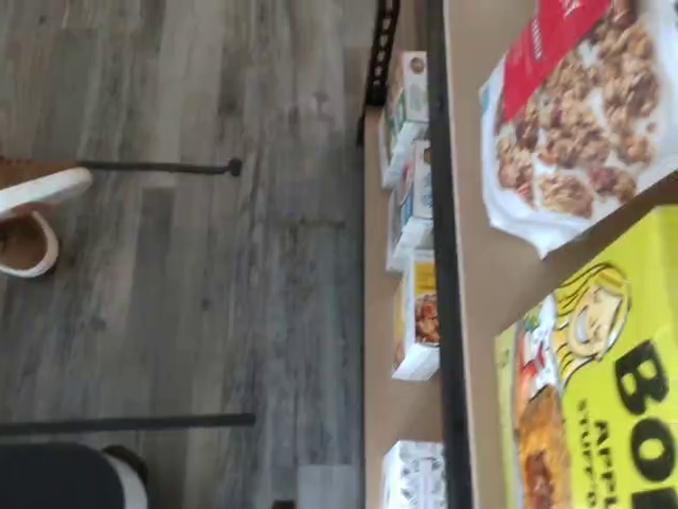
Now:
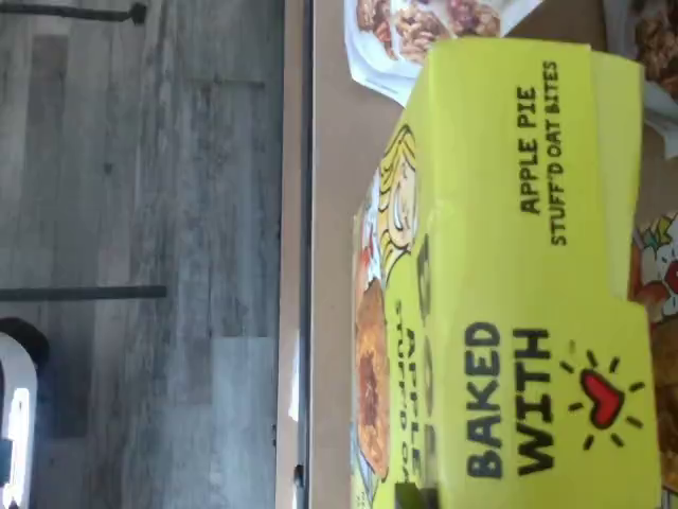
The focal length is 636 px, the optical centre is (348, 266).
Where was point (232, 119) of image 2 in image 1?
[316, 256]
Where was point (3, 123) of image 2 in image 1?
[114, 265]
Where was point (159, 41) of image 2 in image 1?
[253, 190]
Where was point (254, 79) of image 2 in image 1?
[336, 219]
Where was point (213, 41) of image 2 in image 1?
[299, 189]
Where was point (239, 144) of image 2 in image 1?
[323, 279]
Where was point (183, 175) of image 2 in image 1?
[272, 308]
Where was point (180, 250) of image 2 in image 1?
[268, 379]
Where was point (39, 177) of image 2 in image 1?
[144, 312]
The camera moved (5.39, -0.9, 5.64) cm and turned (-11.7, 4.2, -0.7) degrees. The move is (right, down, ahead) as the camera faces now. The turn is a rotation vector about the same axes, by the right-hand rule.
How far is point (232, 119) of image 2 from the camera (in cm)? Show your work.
Same point in image 1: (316, 256)
Lens distortion: small
Corrected for the turn = (316, 256) rotated by (11.7, -4.2, 0.7) degrees = (268, 123)
Parallax in x = 268 - 232 = 36 px
Pixels from centre = 268 - 348 = -80 px
Depth = (focal length · move right - pixels from centre · move ahead) / parallax = (636 · 5.39 - (-80) · 5.64) / 36 = (3428.04 - (-451.2)) / 36 = 3879.24 / 36 = 107.8 cm
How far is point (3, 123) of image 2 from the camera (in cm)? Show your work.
Same point in image 1: (114, 265)
Lens distortion: small
Corrected for the turn = (114, 265) rotated by (11.7, -4.2, 0.7) degrees = (54, 128)
Parallax in x = 54 - 3 = 51 px
Pixels from centre = 54 - 348 = -294 px
Depth = (focal length · move right - pixels from centre · move ahead) / parallax = (636 · 5.39 - (-294) · 5.64) / 51 = (3428.04 - (-1658.16)) / 51 = 5086.2 / 51 = 99.7 cm
